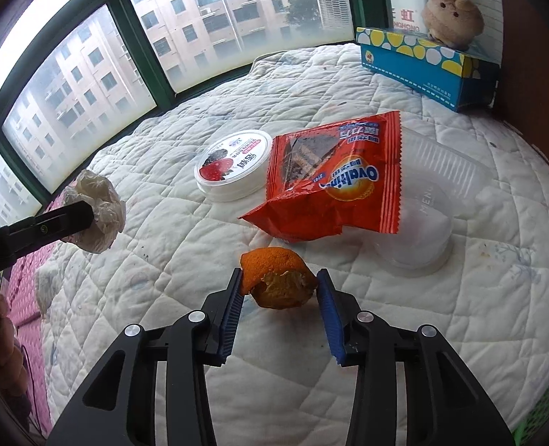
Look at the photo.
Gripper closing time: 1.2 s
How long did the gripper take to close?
1.2 s
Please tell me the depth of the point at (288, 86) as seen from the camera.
33.3 cm
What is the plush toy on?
The plush toy is on the blue patterned box.
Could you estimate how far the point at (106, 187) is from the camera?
12.6 cm
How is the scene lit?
By daylight from the windows
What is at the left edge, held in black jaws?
A crumpled ball of paper or plastic
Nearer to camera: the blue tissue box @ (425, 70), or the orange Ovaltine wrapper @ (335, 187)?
the orange Ovaltine wrapper
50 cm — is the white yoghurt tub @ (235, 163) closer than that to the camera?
yes
